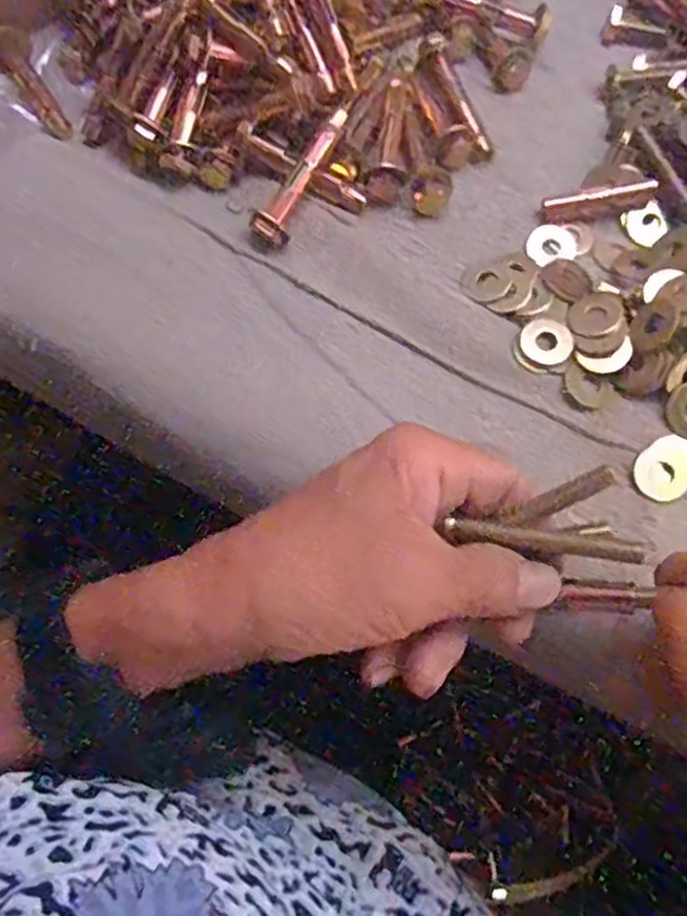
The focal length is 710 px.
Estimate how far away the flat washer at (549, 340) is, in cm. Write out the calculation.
Edges: (517, 343), (574, 343)
Actual size ≈ 2.3 cm
Size in the image = 574 − 517 = 57 px
Distance = focal length × actual size / size in the image = 710 × 2.3 / 57 = 28.6 cm
